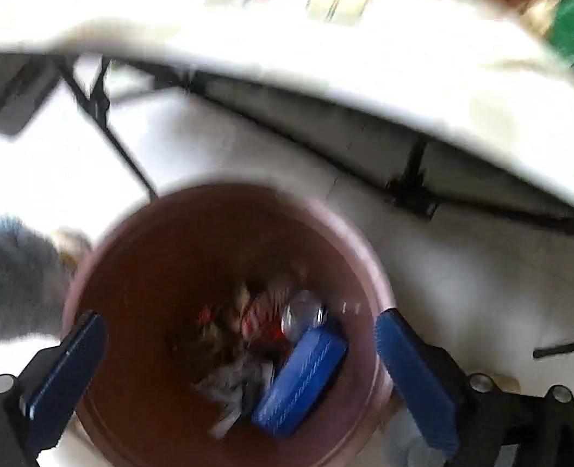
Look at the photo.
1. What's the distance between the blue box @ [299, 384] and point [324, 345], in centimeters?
4.5 centimeters
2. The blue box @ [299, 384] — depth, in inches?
11.8 inches
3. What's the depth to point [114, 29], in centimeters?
12.1 centimeters
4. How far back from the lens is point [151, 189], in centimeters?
58.2 centimeters
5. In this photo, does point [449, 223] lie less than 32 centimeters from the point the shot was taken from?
no
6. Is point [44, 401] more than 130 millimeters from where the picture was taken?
no
